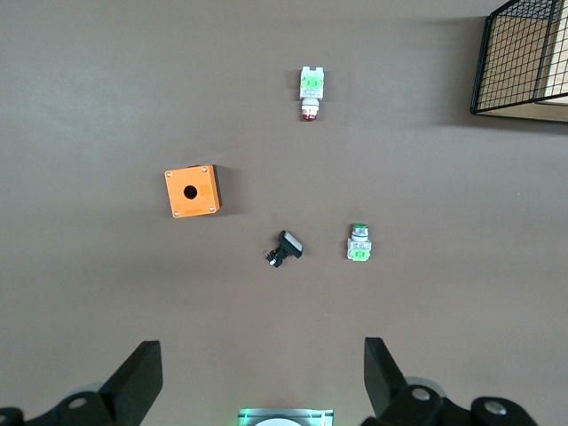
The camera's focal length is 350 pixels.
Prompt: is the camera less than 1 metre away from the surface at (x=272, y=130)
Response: yes

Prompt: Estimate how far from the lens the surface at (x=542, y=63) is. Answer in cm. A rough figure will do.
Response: Its depth is about 44 centimetres.

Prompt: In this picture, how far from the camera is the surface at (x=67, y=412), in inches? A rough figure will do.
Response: Approximately 4 inches.

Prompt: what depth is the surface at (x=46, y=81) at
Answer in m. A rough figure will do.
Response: Depth: 0.57 metres.

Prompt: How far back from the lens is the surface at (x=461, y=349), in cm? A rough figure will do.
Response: Somewhere near 68 centimetres.

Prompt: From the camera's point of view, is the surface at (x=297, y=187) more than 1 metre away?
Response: no

